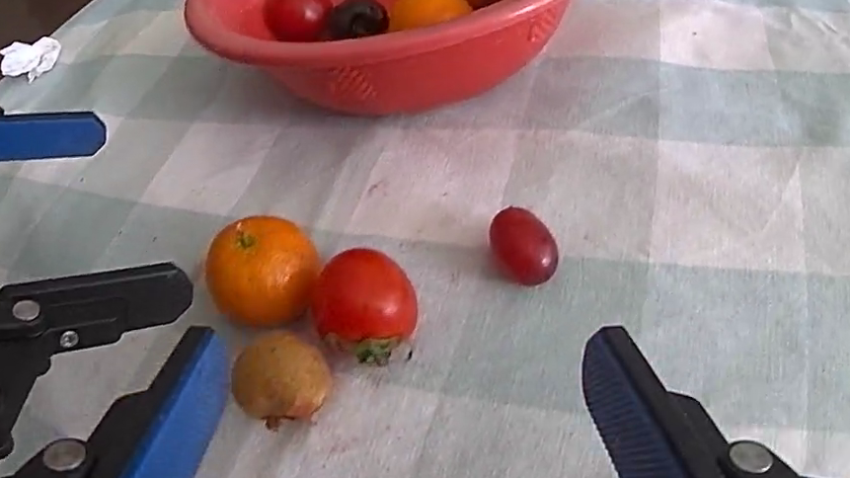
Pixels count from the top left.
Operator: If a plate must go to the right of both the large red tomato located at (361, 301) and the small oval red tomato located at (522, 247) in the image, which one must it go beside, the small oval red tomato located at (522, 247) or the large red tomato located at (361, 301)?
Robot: the small oval red tomato
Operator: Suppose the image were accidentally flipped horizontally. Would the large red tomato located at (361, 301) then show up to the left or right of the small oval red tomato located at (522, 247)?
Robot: right
